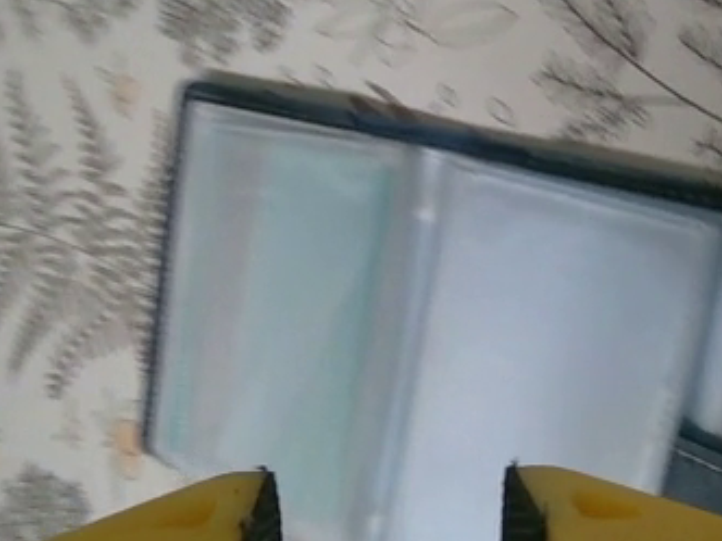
Of the spot at pixel <253, 539> and the spot at pixel <668, 24>, is the latter farther from the camera? (yes/no)

yes

How far back is the spot at pixel <162, 261> relative to the spot at pixel <646, 303>, as seen by the camera in inches?

3.1

If I'm looking through this camera, how far away is the spot at pixel <364, 420> in inches?

7.5

Estimate how far from the lens the spot at pixel <649, 459> is. Report lengths in inches.

5.9

How far does the camera sit from the spot at pixel <359, 27> in inches?

7.5

how far the spot at pixel <646, 303> from the spot at pixel <364, 420>
Report lengths in inches.

2.7

